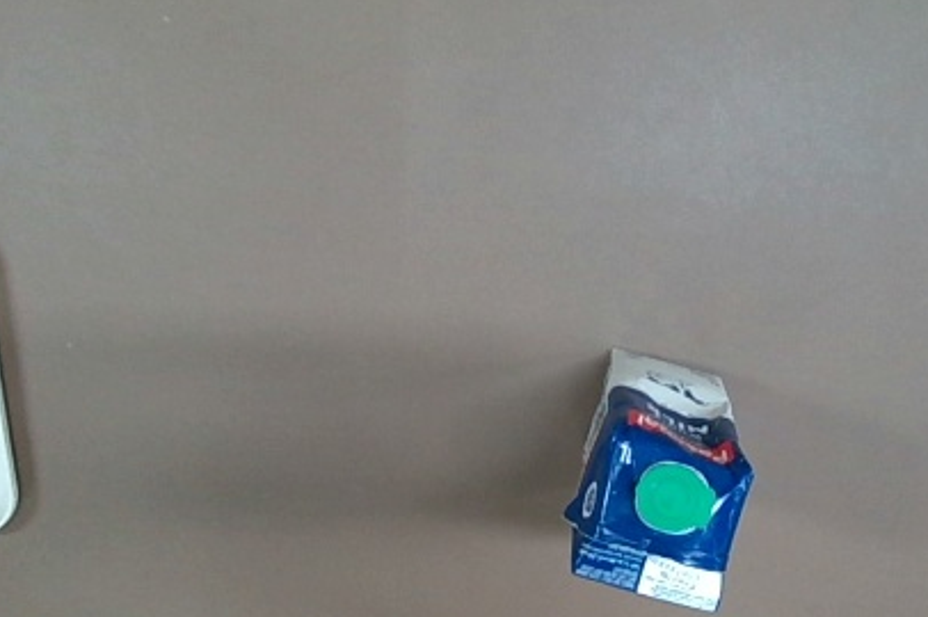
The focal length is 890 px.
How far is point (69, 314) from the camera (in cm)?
59.2
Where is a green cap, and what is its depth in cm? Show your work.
Position in the image: (673, 494)
Edges: (636, 498), (716, 498)
Size in the image = 716 - 636 = 80 px
Actual size: about 3.6 cm
Distance from the camera = focal length * actual size / size in the image = 890 * 3.6 / 80 = 40.0 cm
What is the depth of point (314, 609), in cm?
63.7
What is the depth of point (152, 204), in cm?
57.5
